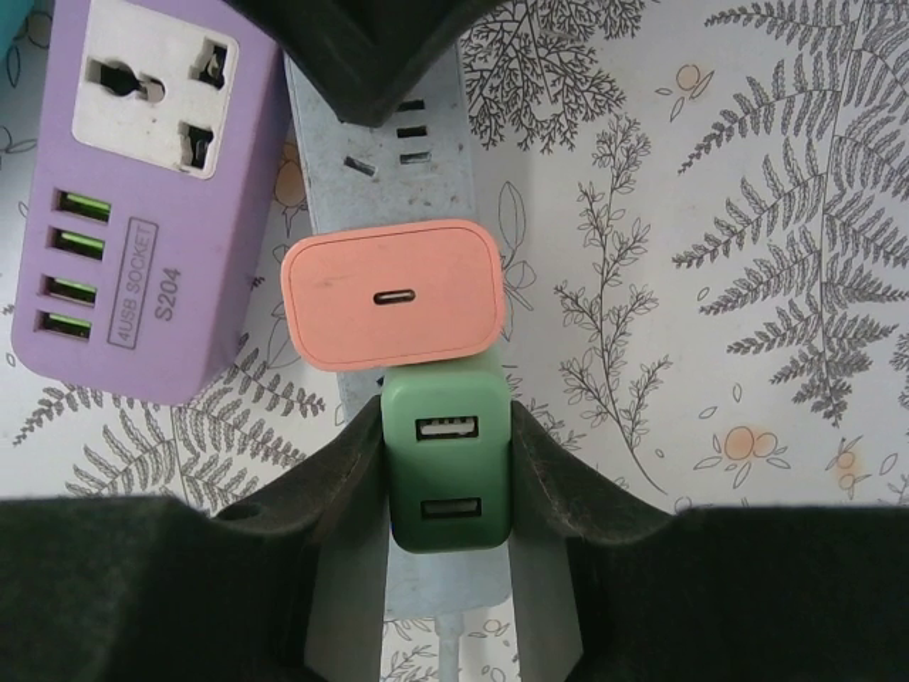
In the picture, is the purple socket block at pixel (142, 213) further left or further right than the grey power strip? left
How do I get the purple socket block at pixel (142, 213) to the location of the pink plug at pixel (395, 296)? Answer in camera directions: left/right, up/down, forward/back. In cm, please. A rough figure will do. 7 to the right, 2 down, 3 back
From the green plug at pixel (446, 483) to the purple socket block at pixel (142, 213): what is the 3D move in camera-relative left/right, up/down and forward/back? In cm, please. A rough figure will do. 8 to the left, 6 up, 2 forward
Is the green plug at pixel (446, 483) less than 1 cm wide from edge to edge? No.
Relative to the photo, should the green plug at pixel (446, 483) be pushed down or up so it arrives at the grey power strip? up
